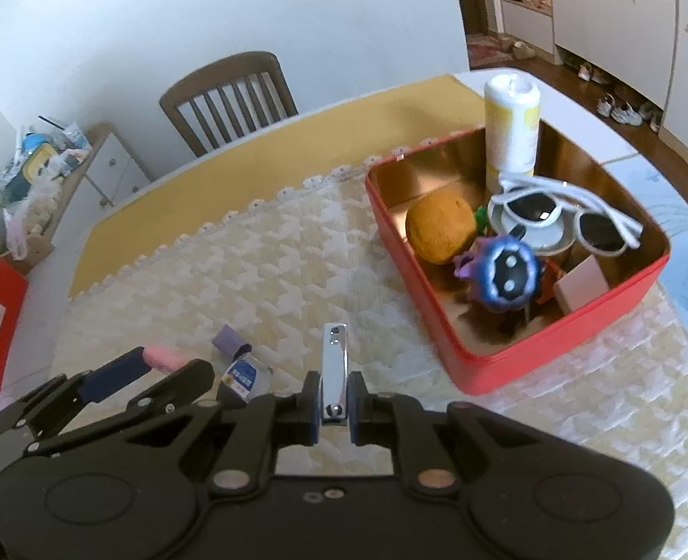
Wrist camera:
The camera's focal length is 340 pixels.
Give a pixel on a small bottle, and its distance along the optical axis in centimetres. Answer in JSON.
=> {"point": [245, 377], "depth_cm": 25}
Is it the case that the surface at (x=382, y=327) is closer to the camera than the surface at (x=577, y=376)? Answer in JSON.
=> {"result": false}
